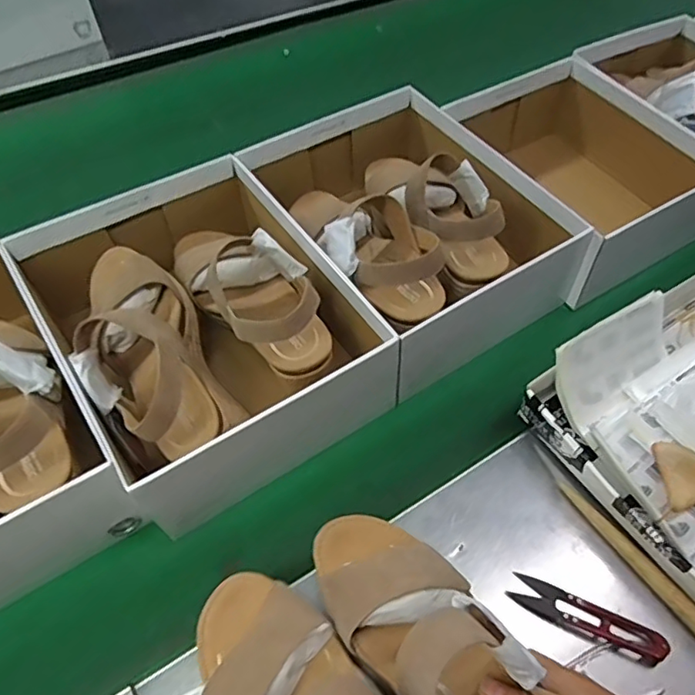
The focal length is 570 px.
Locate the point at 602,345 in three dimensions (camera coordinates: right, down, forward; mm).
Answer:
(240, -2, 517)

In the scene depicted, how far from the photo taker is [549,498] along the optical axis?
48.4cm

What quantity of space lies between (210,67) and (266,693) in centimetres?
87.6

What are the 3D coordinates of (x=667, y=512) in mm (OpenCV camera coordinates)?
(268, 138, 446)

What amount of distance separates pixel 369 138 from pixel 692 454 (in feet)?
1.727

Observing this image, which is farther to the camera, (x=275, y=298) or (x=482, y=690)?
(x=275, y=298)

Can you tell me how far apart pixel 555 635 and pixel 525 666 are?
133 mm

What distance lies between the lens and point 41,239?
0.583m

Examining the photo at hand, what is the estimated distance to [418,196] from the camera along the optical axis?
0.579 meters

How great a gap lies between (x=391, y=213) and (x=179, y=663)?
42.5 cm

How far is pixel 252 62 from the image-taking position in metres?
0.949

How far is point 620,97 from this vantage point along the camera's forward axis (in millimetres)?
701

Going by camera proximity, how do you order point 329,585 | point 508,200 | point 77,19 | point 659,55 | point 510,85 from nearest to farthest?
point 329,585, point 508,200, point 510,85, point 659,55, point 77,19

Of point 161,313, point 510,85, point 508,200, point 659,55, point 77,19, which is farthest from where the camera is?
point 77,19

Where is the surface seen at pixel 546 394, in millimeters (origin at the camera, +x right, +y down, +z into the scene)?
(191, 45, 527)

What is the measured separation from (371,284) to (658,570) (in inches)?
13.50

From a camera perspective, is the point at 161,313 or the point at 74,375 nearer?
the point at 74,375

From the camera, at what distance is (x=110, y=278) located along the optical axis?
54.9 cm

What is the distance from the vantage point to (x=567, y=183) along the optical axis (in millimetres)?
817

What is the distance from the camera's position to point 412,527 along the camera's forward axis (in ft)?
1.530

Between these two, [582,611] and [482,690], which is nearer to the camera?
[482,690]

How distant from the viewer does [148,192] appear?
0.606 m

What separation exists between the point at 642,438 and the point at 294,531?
0.316m
